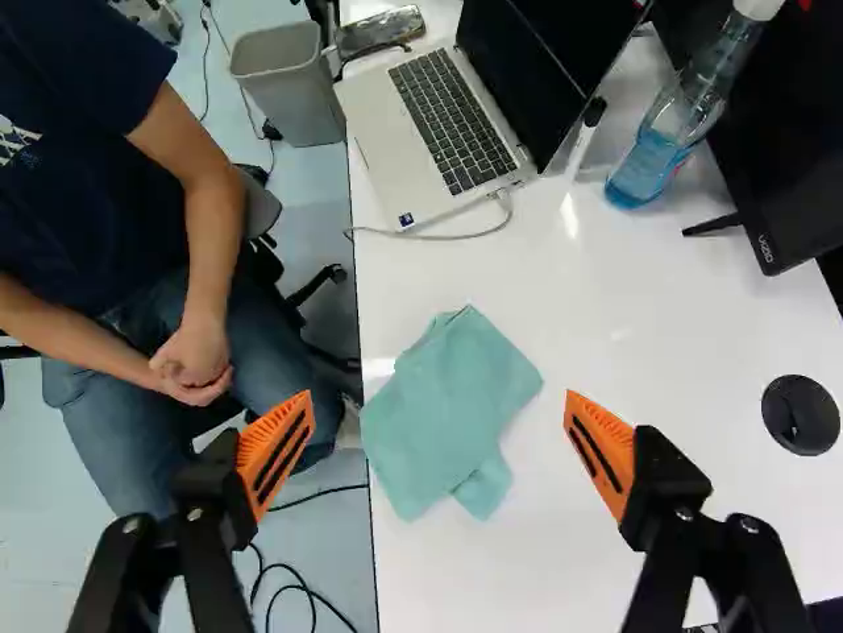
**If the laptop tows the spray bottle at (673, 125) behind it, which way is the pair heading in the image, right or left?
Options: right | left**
left

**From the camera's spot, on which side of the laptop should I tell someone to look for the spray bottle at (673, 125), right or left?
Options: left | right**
right

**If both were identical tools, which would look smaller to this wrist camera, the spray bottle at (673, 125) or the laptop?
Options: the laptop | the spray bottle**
the laptop

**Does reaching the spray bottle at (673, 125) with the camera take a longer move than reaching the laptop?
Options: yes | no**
no

